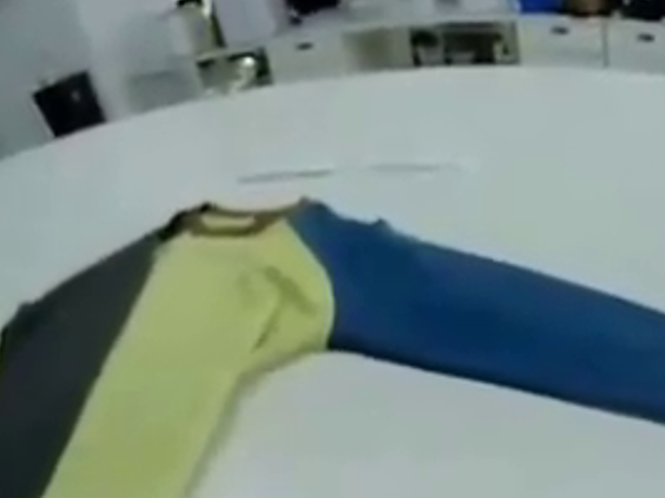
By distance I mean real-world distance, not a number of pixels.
dist pixel column 46, row 394 to pixel column 606, row 61: 240.8 centimeters
pixel column 394, row 185 camera depth: 55.7 centimeters
pixel column 322, row 36 z distance from camera: 239.6 centimeters
camera depth of pixel column 481, row 419: 26.2 centimeters
range pixel column 499, row 242 to pixel column 394, row 185: 16.7 centimeters
